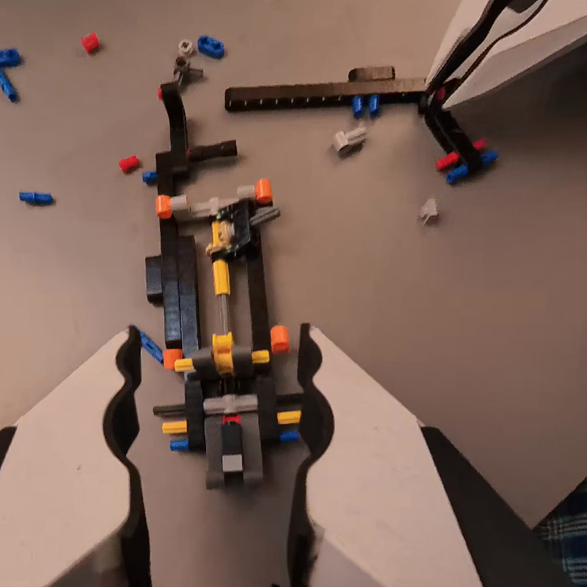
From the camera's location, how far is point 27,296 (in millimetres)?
203

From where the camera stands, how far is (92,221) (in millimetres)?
221

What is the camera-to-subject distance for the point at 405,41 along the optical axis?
276mm

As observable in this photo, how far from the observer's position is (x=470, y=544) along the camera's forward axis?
0.07 m

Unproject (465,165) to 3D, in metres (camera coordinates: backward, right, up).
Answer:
(-0.242, 0.078, 0.057)

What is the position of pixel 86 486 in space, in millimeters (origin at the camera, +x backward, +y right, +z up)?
(-67, -36, -34)

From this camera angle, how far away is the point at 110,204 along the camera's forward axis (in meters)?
0.23

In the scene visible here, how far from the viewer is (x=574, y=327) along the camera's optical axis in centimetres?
22.3

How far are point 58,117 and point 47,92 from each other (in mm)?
18

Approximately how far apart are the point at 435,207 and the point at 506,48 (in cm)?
6.2

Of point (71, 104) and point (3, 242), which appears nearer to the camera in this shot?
point (3, 242)

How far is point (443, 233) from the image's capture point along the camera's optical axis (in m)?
0.24

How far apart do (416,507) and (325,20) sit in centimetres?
27.3

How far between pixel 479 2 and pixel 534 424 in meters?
0.18

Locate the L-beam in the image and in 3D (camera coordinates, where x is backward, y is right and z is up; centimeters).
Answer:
(323,96), at (-25.1, 1.1, 9.6)

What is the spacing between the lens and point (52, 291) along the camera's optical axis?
205mm
